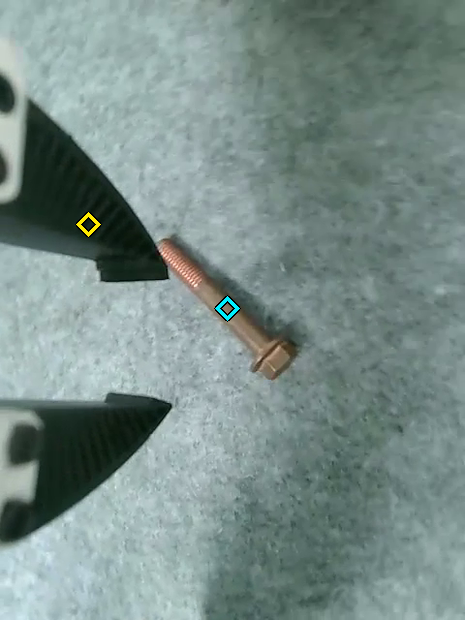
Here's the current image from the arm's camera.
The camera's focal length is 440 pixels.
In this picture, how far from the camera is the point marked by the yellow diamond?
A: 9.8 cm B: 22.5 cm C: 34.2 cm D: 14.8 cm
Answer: A
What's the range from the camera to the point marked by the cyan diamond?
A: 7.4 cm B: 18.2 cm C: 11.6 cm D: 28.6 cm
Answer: B
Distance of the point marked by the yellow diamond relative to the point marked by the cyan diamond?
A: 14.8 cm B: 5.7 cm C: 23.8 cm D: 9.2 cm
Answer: D
